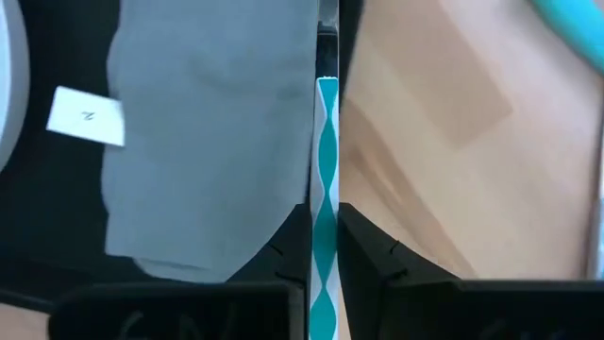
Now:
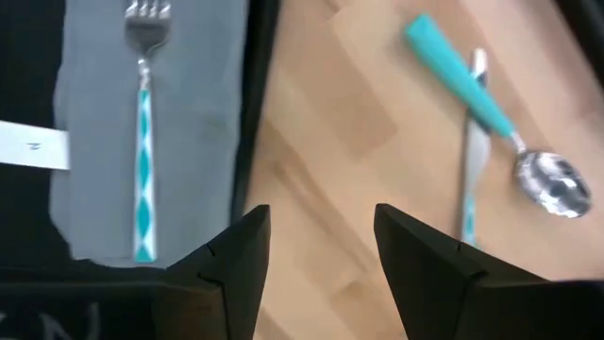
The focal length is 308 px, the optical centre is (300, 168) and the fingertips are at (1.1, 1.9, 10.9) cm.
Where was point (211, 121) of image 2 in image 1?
[284, 93]
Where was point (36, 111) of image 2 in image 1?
[94, 69]
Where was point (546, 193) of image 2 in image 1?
out of view
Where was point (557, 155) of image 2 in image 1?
out of view
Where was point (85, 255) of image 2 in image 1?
[124, 252]
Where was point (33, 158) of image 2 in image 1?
[87, 129]
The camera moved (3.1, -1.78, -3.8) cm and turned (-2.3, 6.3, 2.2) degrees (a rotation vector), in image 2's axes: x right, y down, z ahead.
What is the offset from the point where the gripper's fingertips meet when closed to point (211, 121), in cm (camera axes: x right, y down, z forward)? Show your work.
Same point in image 1: (284, 93)
Lens distortion: small
With the camera's turn undone = (284, 93) rotated by (2.3, -6.3, -2.2) degrees = (246, 80)
Parallax in y = 80 - 121 = -41 px
Pixels from centre = 80 - 168 = -88 px
Depth = (focal length * move down - pixels from centre * move ahead) / parallax = (308 * (-1.78) - (-88) * (-3.8)) / (-41) = (-548.24 - 334.4) / (-41) = -882.64 / (-41) = 21.5 cm
Right of the camera = (x - centre x) * depth / focal length = (211 - 300) * 21.5 / 308 = -6.2 cm
Down from the camera = (y - centre y) * depth / focal length = (121 - 168) * 21.5 / 308 = -3.3 cm
From the fingertips = (right, down, depth) - fingertips = (-6.2, -3.3, 21.5) - (1.1, 1.9, 10.9) = (-7.3, -5.2, 10.6) cm
Between the fingers? no
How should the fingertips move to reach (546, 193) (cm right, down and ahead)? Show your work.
Same point in image 1: out of view, so can't triangulate
Depth ≈ 23.2 cm
Right of the camera ≈ 18.8 cm
Down from the camera ≈ 1.9 cm
From the fingertips = (right, down, depth) - fingertips = (18.8, 1.9, 23.2) - (1.1, 1.9, 10.9) = (17.7, 0.0, 12.3) cm
Between the fingers? no
